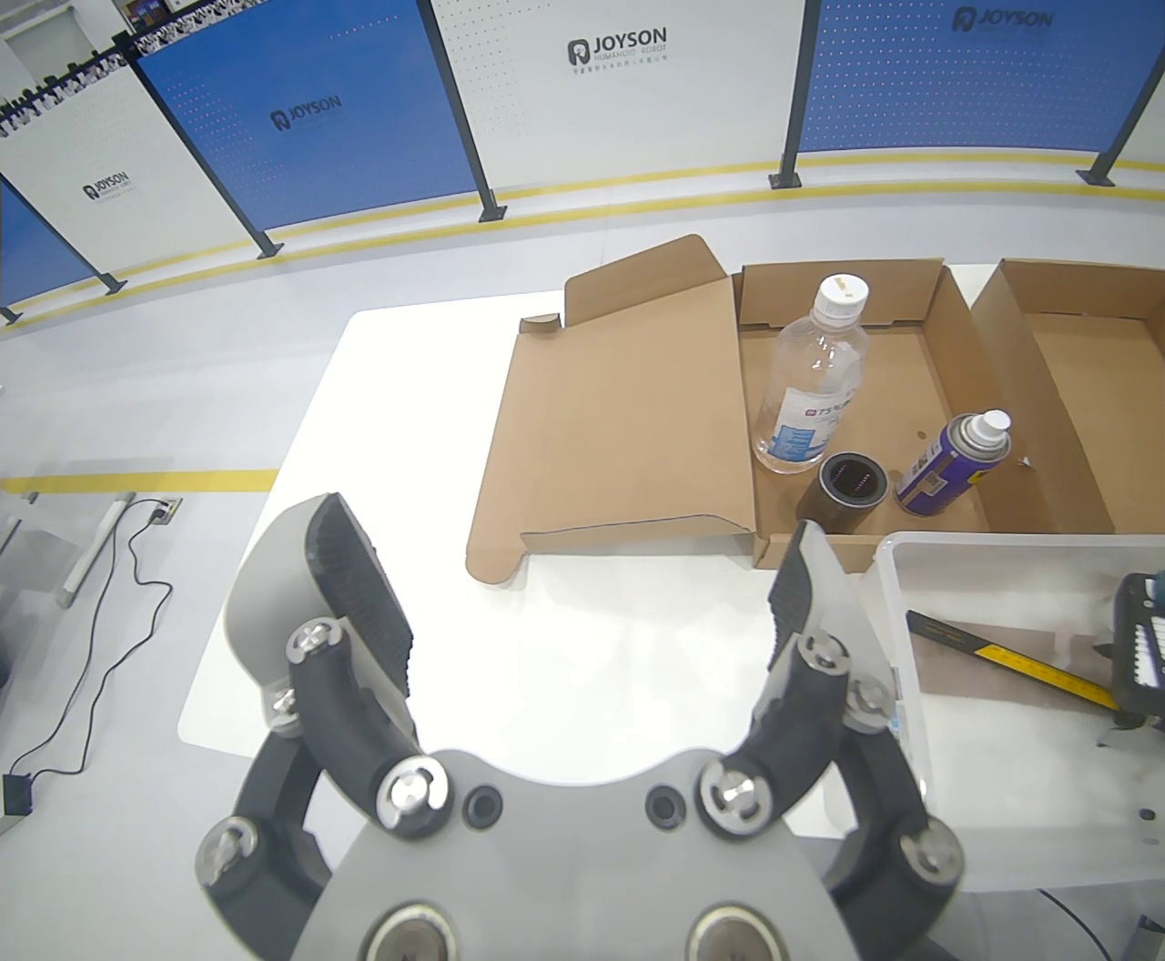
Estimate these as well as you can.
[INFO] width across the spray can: 45 mm
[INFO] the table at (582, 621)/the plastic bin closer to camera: the plastic bin
